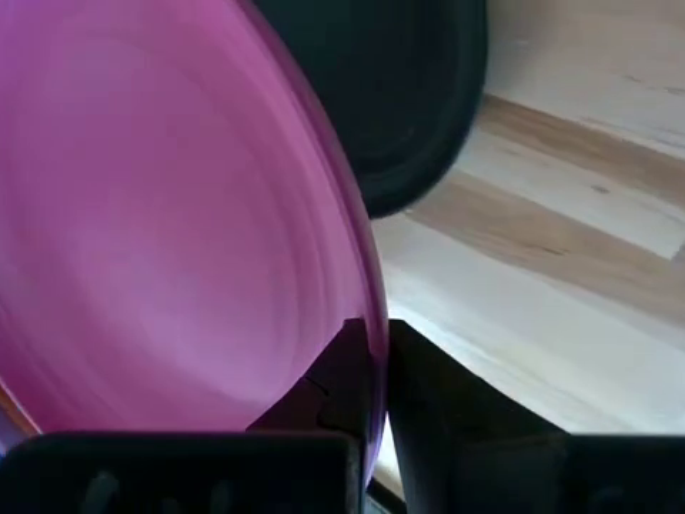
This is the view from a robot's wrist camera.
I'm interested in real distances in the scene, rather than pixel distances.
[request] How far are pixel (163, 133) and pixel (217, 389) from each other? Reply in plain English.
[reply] roughly 90 millimetres
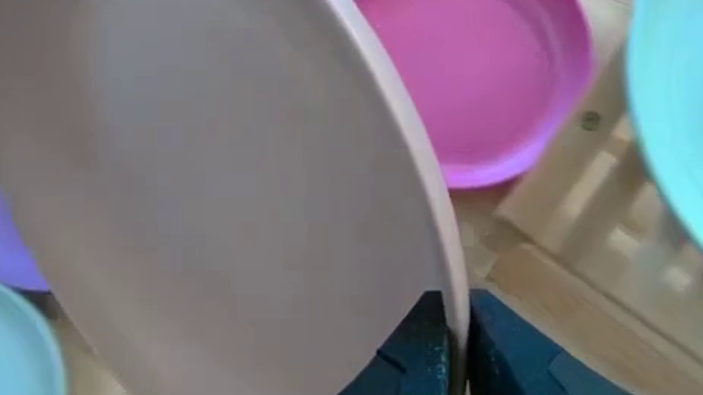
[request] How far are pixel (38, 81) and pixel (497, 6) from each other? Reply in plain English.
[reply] roughly 323 millimetres
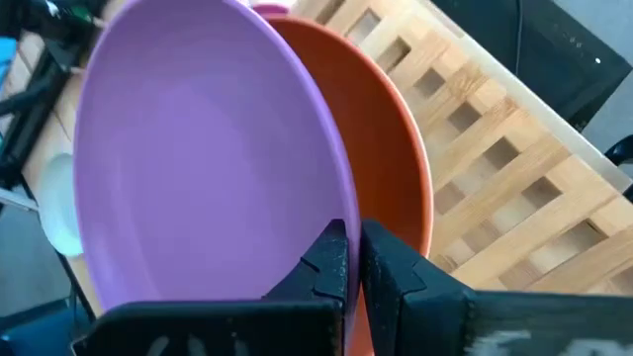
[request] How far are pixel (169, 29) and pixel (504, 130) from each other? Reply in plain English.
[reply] roughly 169 millimetres
